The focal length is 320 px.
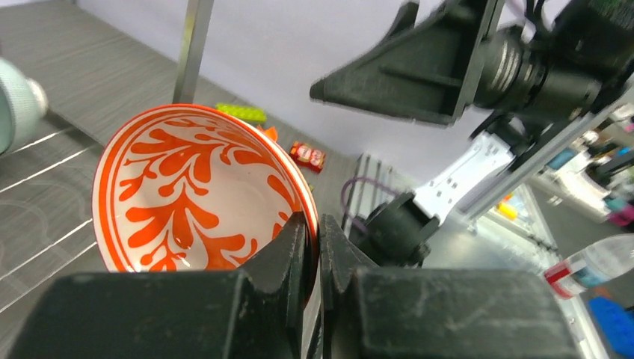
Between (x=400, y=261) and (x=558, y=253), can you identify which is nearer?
(x=400, y=261)

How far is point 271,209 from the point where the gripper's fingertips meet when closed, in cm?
3.5

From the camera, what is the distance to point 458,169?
0.47 meters

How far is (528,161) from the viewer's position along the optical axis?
55.8 cm

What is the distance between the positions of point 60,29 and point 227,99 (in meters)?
0.32

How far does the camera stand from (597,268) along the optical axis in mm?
559

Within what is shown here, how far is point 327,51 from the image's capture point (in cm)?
62.6

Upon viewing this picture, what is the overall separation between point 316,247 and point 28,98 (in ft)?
1.26

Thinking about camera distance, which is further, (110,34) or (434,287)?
(110,34)

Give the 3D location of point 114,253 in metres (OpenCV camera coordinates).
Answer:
(-0.102, 0.036, 0.162)

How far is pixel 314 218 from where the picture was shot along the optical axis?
0.12 metres

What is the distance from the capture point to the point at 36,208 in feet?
1.19

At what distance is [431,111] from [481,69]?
3.6 cm

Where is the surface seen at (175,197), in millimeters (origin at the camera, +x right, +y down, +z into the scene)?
(-78, 9, 177)

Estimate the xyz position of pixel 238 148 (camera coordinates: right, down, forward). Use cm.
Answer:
(-3.9, -1.7, 16.4)

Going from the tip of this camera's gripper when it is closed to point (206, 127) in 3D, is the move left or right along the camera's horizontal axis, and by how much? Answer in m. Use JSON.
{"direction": "left", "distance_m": 0.048}

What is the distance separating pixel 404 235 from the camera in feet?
1.35

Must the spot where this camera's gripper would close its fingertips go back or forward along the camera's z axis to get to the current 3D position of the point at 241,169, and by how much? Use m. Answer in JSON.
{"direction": "forward", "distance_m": 0.023}

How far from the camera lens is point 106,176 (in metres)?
0.15

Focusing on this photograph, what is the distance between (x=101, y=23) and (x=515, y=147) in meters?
0.81

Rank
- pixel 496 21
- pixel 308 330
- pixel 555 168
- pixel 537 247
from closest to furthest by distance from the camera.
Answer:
pixel 308 330 → pixel 496 21 → pixel 537 247 → pixel 555 168

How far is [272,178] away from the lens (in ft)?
0.55

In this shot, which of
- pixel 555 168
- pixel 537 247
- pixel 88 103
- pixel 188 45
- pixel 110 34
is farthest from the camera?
pixel 555 168

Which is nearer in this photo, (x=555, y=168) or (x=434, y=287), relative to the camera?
(x=434, y=287)

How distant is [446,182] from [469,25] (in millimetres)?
300

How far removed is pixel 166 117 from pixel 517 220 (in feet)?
3.13

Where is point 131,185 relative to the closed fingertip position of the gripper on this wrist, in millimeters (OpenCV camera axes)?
(-92, -16, 14)
